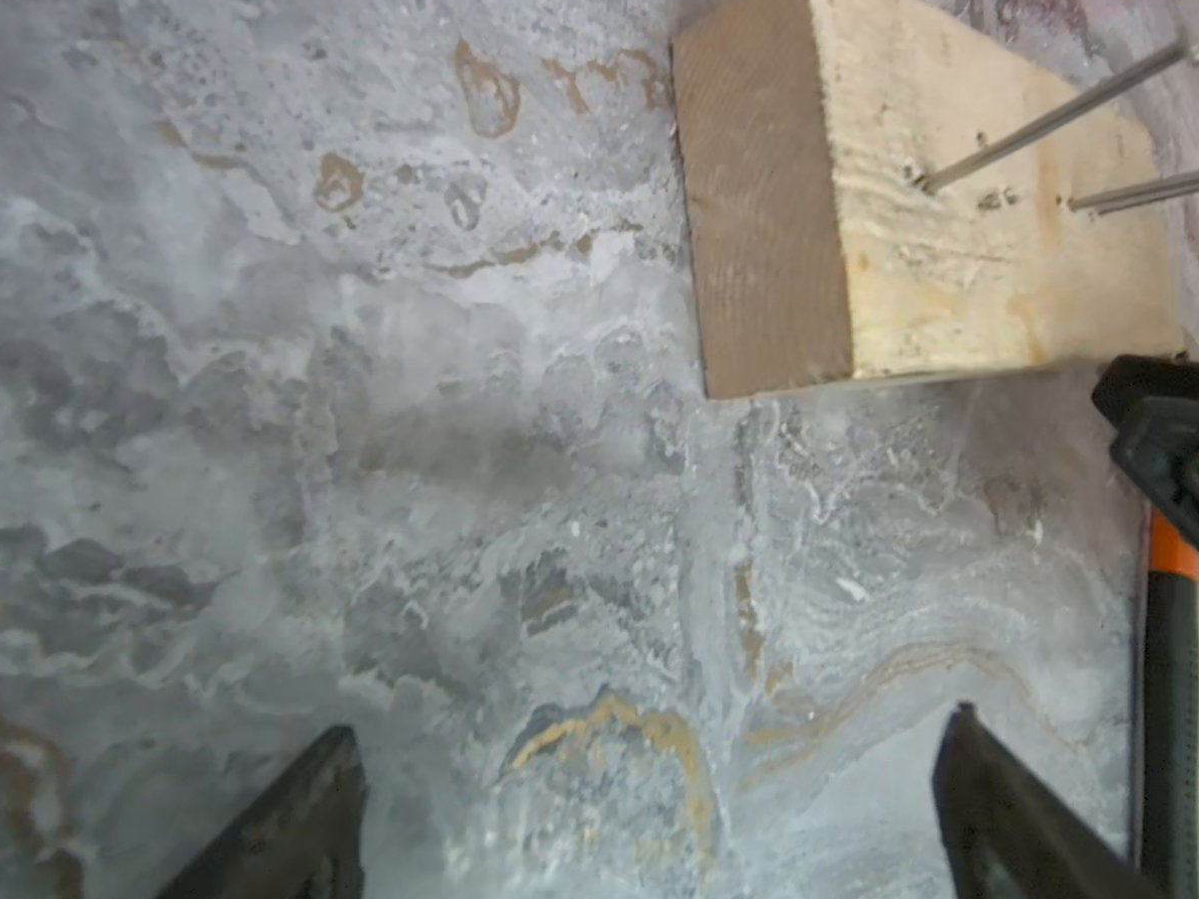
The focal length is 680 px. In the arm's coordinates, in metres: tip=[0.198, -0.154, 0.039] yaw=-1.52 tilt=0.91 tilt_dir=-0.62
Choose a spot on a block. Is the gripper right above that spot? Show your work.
Block: at (858, 279)
Going straight down, the gripper lands at: (547, 701)
Offset right in the picture ≈ 0.041 m
Offset up in the picture ≈ 0.069 m
Picture right, in the arm's axes = (cos(yaw), sin(yaw)) = (cos(-1.52), sin(-1.52)) = (0.051, -0.999)
Picture up, in the arm's axes = (-sin(yaw), cos(yaw)) = (0.999, 0.051)
Move = offset right × picture right + offset up × picture up = 0.041 × (0.051, -0.999) + 0.069 × (0.999, 0.051) = (0.071, -0.037) m
New position = tip + move = (0.198, -0.154) + (0.071, -0.037) = (0.269, -0.191) m
Distance to move = √(0.071² + (-0.037)²) = 0.080 m
Lined up (within 0.02 m)? 0.080 ≥ 0.02, so no
